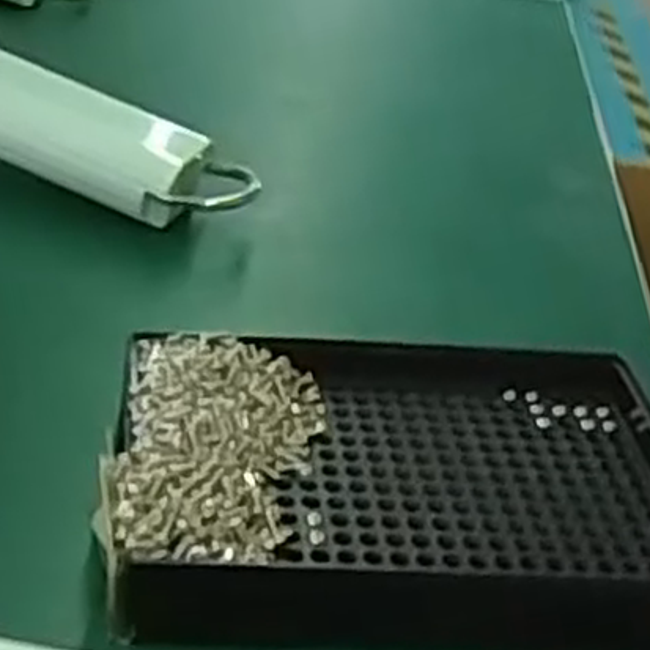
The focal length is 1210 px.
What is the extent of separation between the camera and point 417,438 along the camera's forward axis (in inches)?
12.50

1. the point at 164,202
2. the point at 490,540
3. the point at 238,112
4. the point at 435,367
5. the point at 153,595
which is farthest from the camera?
the point at 238,112

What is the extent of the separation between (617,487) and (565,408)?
0.033 meters

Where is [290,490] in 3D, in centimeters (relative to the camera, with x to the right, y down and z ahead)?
(-0.8, 4.0, 29.1)

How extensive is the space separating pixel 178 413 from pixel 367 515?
5.1 centimetres

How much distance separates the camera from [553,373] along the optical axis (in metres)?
0.345

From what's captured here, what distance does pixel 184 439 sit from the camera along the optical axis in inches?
11.03

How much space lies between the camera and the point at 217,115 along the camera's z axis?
544 mm

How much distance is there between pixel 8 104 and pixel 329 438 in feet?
0.622

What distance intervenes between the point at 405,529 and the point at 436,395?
0.056 meters

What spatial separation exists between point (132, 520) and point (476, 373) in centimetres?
11.9

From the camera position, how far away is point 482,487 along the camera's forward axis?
305mm

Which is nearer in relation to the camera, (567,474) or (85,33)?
(567,474)

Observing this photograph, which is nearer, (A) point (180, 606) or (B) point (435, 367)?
(A) point (180, 606)

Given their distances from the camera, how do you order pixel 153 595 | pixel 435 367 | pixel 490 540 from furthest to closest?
1. pixel 435 367
2. pixel 490 540
3. pixel 153 595

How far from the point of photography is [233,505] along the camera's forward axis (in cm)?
27.2

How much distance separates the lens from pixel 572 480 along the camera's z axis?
31.2 cm

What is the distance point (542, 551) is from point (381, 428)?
0.054 metres

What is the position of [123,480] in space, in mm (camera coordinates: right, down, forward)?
(-45, 35, 271)

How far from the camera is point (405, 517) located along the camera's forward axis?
0.290m

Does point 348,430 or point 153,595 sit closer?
point 153,595

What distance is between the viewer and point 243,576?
254 millimetres

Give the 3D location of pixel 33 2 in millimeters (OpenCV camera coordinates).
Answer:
(-141, -157, 588)
